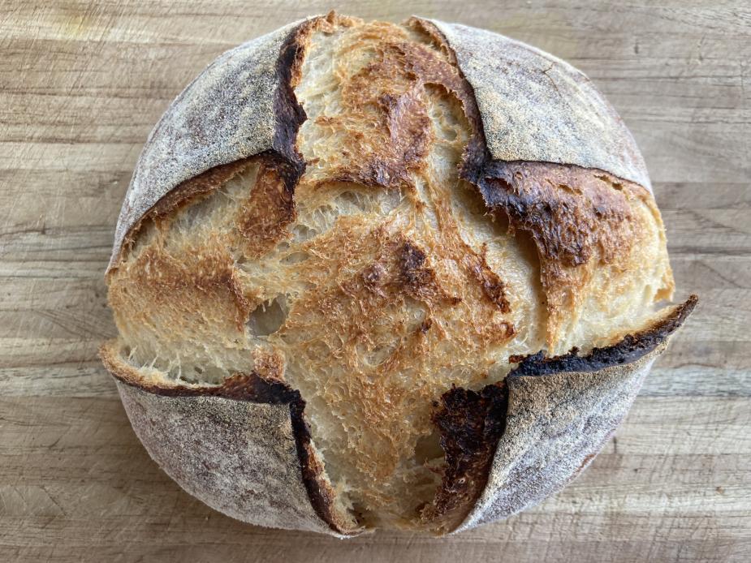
Prompt: Say the depth of the baked bread loaf at <385, 277>. Use cm.
Response: 36.8

Prompt: Give me the range from the camera to point <293, 178>. Use cm.
Response: 37.8

Prompt: If I'm looking through this camera, how far away is point <401, 255>, in cm?
Response: 36.9

Prompt: Which is nearest the camera out of point <35, 102> and point <603, 300>?
Response: point <603, 300>

Prompt: Point <603, 300> is how far from the baked bread loaf at <385, 277>, in cm?
Response: 9.5

Prompt: how far is it point <401, 255> to point <35, 102>
Use cm.
Response: 24.8

